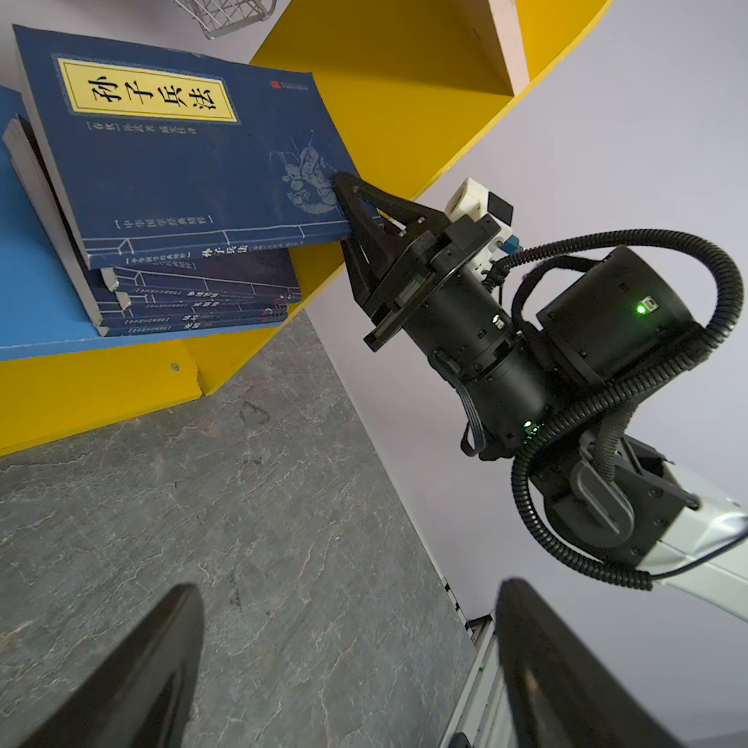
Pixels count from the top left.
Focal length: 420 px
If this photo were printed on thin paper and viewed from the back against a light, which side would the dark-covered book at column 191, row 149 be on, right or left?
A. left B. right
B
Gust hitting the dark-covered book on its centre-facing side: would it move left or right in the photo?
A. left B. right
A
